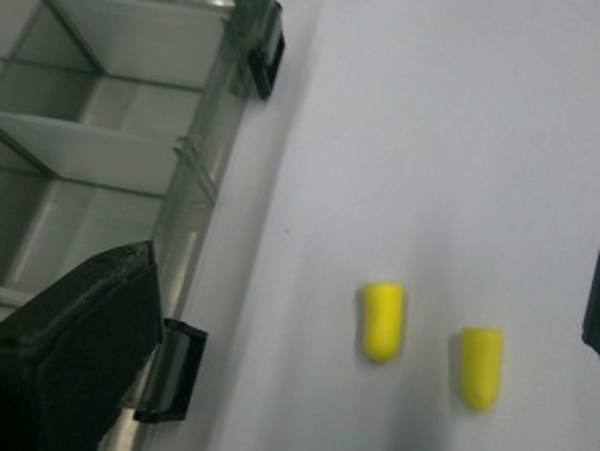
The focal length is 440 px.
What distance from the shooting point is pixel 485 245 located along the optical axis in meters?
0.15

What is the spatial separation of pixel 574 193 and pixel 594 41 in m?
0.08

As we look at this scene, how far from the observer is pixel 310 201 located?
6.51 inches

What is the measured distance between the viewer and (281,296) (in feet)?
0.51

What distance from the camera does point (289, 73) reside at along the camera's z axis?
18.6cm

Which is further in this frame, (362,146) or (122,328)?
(362,146)

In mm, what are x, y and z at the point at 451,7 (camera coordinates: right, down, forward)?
(69, -99, 194)

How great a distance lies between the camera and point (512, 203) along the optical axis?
0.16m

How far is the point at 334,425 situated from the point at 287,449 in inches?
0.64

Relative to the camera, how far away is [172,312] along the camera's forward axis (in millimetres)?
151

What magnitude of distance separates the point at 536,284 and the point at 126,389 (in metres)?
0.13

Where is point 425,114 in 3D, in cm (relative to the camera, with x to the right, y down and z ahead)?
(5.1, -4.5, 17.5)

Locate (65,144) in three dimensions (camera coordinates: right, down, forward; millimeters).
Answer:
(-73, -25, 142)

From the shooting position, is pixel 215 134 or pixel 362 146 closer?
pixel 215 134

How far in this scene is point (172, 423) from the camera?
142mm

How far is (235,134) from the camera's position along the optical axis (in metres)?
0.18

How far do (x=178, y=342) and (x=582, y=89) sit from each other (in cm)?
18.3

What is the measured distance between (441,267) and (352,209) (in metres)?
0.04

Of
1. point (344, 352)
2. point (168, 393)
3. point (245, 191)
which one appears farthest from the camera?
point (245, 191)

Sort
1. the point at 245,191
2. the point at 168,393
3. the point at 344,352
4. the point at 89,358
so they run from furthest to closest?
the point at 245,191 > the point at 344,352 > the point at 168,393 > the point at 89,358

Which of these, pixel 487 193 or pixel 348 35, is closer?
pixel 487 193

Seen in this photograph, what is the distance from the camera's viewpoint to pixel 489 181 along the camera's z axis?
6.43 inches

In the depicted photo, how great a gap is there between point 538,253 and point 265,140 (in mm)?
111
